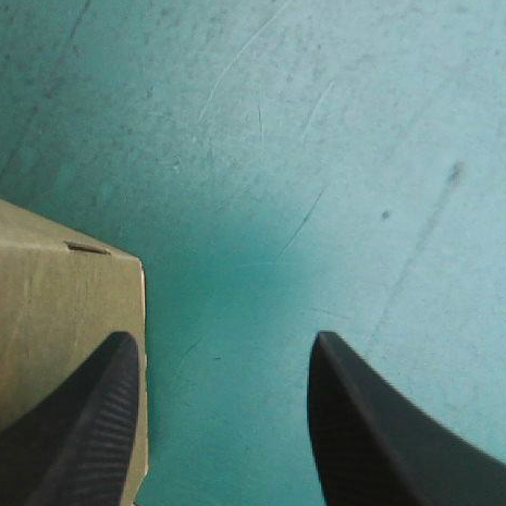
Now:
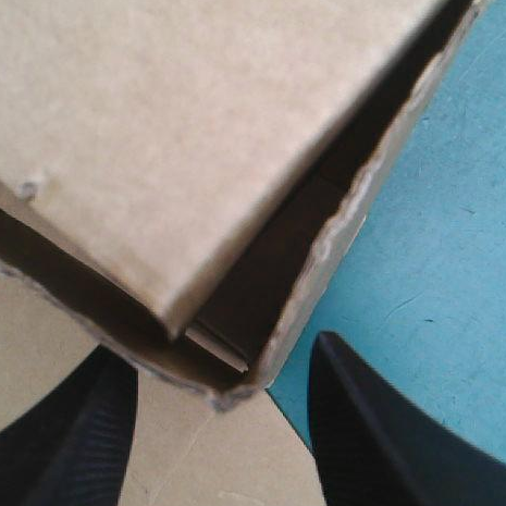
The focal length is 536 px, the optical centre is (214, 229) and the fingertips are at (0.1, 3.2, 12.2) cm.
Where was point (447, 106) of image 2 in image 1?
[194, 147]
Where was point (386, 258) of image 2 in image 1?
[167, 309]
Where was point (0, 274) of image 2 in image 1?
out of view
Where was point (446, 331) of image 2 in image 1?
[234, 365]
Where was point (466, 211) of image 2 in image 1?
[230, 250]
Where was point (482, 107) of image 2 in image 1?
[226, 142]
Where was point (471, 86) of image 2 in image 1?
[213, 122]
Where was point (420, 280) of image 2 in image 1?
[201, 322]
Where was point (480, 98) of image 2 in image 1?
[222, 134]
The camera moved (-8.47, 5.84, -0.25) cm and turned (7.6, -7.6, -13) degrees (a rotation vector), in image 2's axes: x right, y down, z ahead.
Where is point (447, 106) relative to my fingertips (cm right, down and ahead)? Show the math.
Match in image 1: (194, 147)
Lens distortion: small
Corrected for the turn = (194, 147) rotated by (-7.6, 7.6, 13) degrees = (275, 224)
Parallax in x = 275 - 447 = -172 px
Pixels from centre = 275 - 214 = 61 px
Depth = (focal length · move right - pixels from centre · move ahead) / parallax = (536 · (-8.47) - 61 · (-0.25)) / (-172) = (-4539.92 - (-15.25)) / (-172) = -4524.67 / (-172) = 26.3 cm
Right of the camera = (x - centre x) · depth / focal length = (447 - 214) · 26.3 / 536 = 11.4 cm
Down from the camera = (y - centre y) · depth / focal length = (106 - 229) · 26.3 / 536 = -6.0 cm
From the fingertips = (right, down, depth) - fingertips = (11.4, -6.0, 26.3) - (0.1, 3.2, 12.2) = (11.3, -9.2, 14.1) cm
Between the fingers? no
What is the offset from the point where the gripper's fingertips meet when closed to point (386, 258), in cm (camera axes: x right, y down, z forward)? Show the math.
Match in image 1: (167, 309)
Lens distortion: small
Corrected for the turn = (167, 309) rotated by (-7.6, 7.6, 13) degrees = (212, 378)
Parallax in x = 212 - 386 = -174 px
Pixels from centre = 212 - 214 = -2 px
Depth = (focal length · move right - pixels from centre · move ahead) / parallax = (536 · (-8.47) - (-2) · (-0.25)) / (-174) = (-4539.92 - 0.5) / (-174) = -4540.42 / (-174) = 26.1 cm
Right of the camera = (x - centre x) · depth / focal length = (386 - 214) · 26.1 / 536 = 8.4 cm
Down from the camera = (y - centre y) · depth / focal length = (258 - 229) · 26.1 / 536 = 1.4 cm
From the fingertips = (right, down, depth) - fingertips = (8.4, 1.4, 26.1) - (0.1, 3.2, 12.2) = (8.3, -1.8, 13.9) cm
Between the fingers? no
